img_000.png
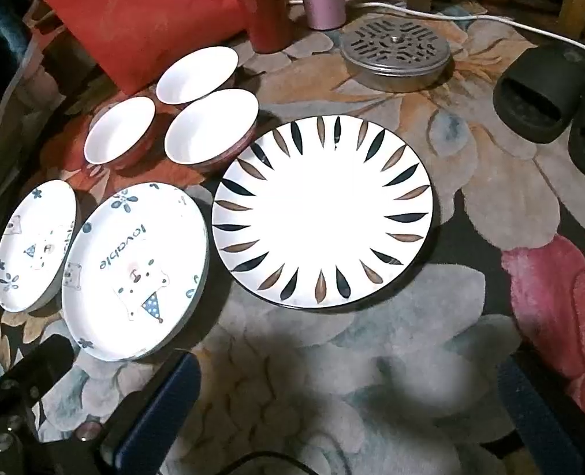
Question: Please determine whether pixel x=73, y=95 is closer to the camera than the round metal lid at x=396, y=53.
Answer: no

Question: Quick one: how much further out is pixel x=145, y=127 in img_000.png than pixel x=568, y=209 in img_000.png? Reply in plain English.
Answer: About 10.2 cm further away.

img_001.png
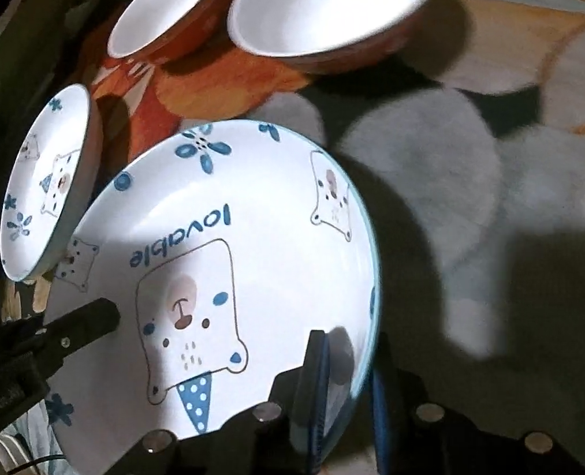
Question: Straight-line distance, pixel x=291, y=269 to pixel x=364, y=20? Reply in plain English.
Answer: Approximately 14.5 cm.

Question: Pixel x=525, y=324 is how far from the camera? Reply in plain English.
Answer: Around 11.9 cm.

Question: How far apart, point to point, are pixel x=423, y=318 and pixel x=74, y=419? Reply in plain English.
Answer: ~18.1 cm

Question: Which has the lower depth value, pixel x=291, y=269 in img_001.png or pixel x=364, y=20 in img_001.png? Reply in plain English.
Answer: Going with pixel x=291, y=269 in img_001.png.

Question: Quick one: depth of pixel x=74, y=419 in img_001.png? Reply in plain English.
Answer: Approximately 14.0 cm.

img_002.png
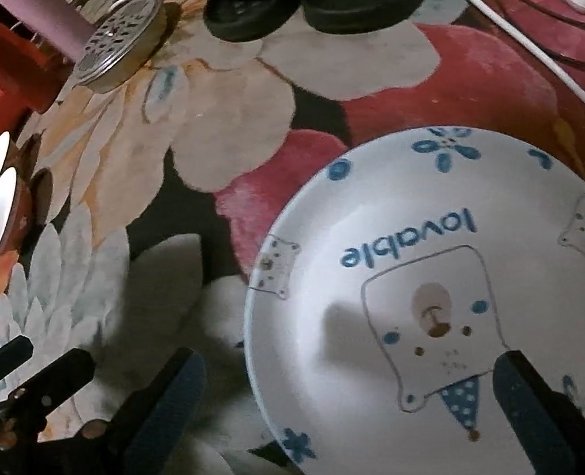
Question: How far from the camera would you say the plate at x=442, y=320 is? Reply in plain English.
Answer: Its depth is about 15.4 cm.

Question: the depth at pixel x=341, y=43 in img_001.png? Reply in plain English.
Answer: Its depth is about 12.9 cm.

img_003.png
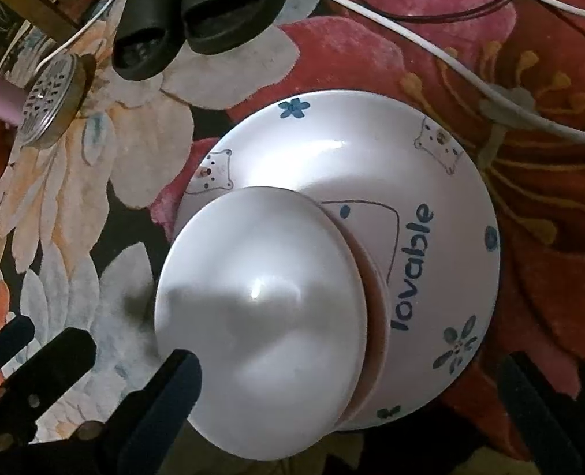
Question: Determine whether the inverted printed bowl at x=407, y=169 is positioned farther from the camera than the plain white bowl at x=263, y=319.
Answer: yes

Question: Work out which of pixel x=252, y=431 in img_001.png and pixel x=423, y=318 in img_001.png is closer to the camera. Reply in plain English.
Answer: Looks like pixel x=252, y=431 in img_001.png.

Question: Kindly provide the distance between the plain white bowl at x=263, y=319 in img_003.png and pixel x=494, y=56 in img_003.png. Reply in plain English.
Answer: They're about 25.5 cm apart.

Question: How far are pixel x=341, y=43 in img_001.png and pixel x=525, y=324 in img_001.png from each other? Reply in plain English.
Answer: Just about 13.9 cm.

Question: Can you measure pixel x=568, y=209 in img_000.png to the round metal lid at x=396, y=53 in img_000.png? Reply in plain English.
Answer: About 26.5 cm.

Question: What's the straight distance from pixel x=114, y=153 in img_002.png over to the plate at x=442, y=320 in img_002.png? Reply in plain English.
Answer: roughly 31.6 cm

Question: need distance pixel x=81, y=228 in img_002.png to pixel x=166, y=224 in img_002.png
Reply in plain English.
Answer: About 11.8 cm, straight-line.

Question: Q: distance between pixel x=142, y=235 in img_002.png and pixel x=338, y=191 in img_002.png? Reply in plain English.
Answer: 17.1 cm or so.

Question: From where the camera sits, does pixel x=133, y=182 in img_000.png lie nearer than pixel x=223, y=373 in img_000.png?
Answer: no

